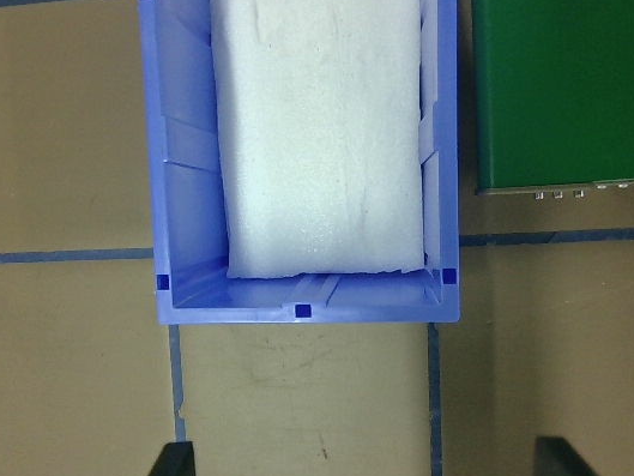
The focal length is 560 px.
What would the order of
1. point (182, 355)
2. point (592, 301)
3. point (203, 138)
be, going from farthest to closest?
point (182, 355), point (592, 301), point (203, 138)

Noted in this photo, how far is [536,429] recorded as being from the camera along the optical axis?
48.9 cm

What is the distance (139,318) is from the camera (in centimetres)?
52.3

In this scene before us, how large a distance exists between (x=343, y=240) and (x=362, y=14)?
181mm

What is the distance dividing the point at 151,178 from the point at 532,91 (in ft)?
0.90

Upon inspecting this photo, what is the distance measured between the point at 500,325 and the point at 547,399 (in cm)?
7.8

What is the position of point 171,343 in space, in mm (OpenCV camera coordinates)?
(-136, 99, 521)

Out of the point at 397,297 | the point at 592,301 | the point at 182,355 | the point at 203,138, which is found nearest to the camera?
the point at 397,297

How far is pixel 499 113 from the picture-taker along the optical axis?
407mm

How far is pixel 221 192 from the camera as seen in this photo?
47.3 centimetres

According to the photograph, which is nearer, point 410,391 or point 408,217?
point 408,217

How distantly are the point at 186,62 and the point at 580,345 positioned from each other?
400 millimetres

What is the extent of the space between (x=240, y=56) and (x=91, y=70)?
0.496ft

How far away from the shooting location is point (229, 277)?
0.47 metres

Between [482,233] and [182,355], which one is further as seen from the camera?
[182,355]

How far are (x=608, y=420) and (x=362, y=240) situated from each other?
0.27 metres

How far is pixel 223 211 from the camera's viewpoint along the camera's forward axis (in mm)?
476

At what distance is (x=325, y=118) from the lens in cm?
45.8

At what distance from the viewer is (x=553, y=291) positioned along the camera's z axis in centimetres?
48.1

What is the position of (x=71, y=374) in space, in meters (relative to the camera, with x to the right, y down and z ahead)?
(-0.238, 0.132, 0.534)

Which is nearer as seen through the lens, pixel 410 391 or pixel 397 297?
pixel 397 297

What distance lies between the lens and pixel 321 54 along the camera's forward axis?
1.494 feet

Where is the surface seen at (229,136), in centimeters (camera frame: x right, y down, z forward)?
(-7.3, -8.5, 46.7)
